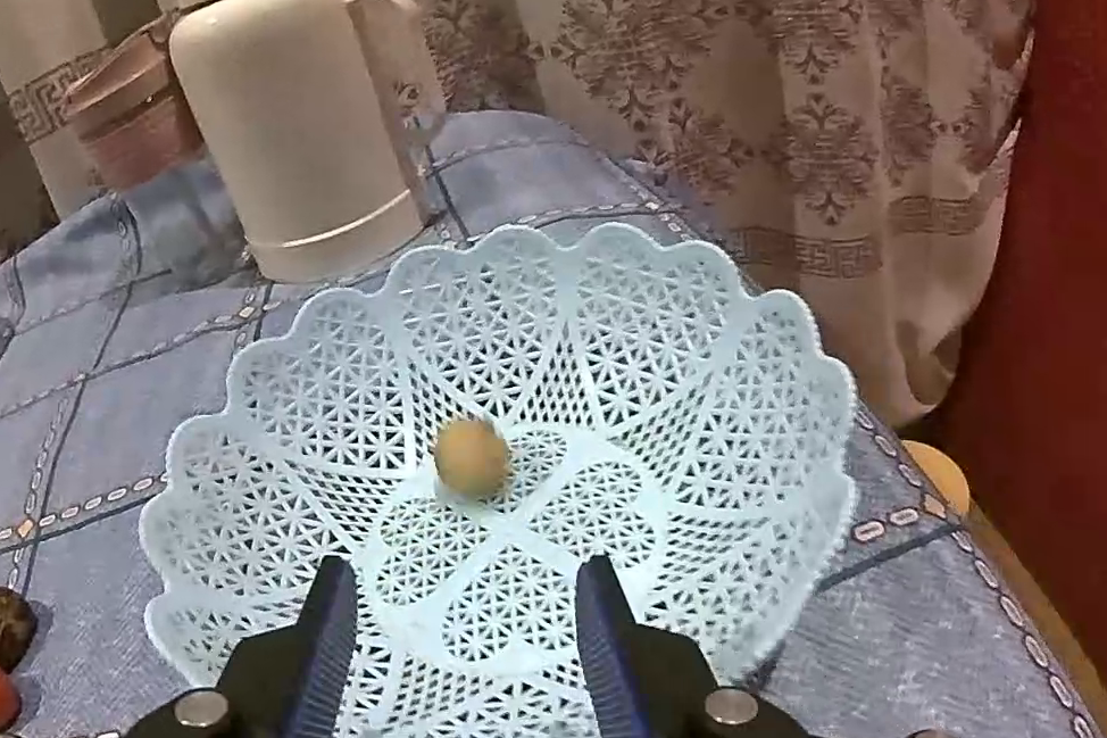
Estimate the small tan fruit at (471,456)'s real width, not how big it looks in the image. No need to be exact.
3cm.
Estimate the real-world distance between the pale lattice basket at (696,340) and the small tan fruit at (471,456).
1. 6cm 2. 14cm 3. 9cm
3
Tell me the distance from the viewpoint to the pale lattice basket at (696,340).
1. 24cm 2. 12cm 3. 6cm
1
